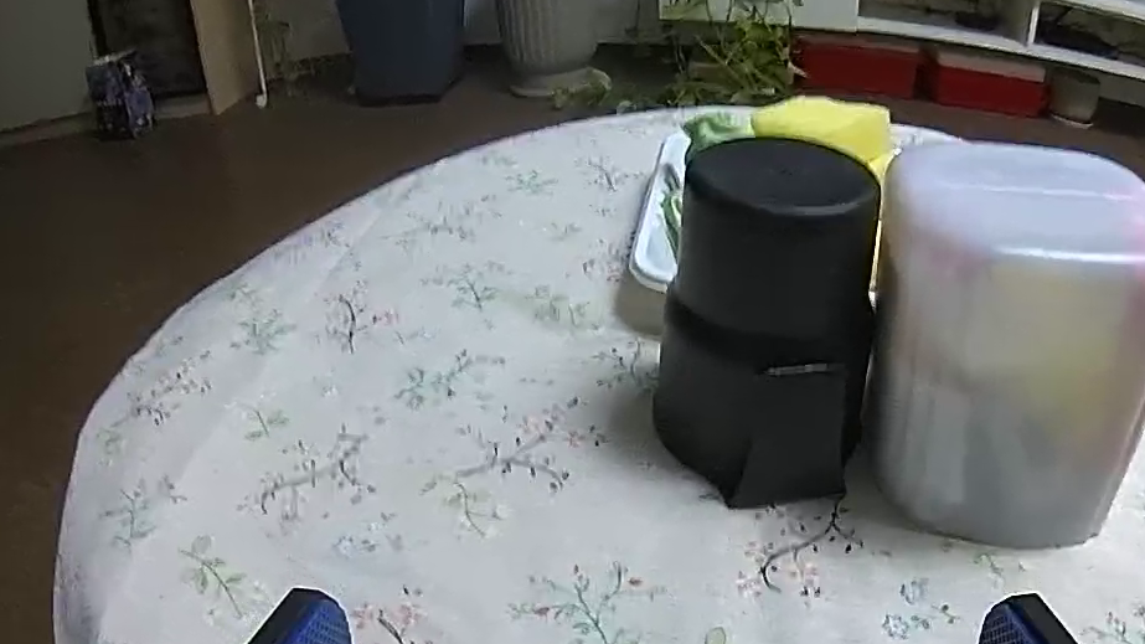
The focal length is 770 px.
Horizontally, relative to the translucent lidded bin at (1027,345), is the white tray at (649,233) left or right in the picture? left
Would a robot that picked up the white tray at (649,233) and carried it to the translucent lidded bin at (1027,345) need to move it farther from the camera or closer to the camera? closer
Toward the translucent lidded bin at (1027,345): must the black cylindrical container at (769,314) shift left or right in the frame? right
